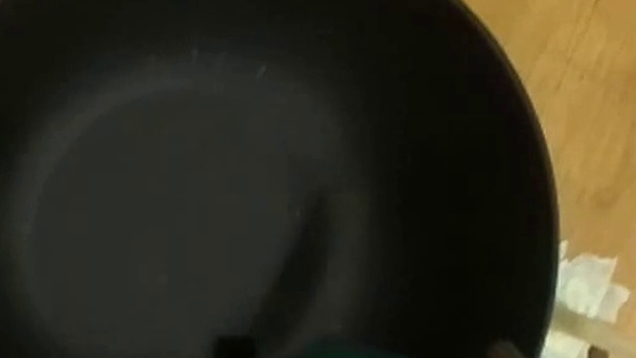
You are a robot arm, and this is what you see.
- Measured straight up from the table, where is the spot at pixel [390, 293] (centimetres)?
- 1.7 cm
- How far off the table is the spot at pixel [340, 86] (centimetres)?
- 2.4 cm
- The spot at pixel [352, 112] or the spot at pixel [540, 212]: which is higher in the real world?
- The spot at pixel [540, 212]
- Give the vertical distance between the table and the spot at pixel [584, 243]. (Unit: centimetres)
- 0.0 cm
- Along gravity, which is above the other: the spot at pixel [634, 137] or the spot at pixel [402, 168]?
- The spot at pixel [402, 168]
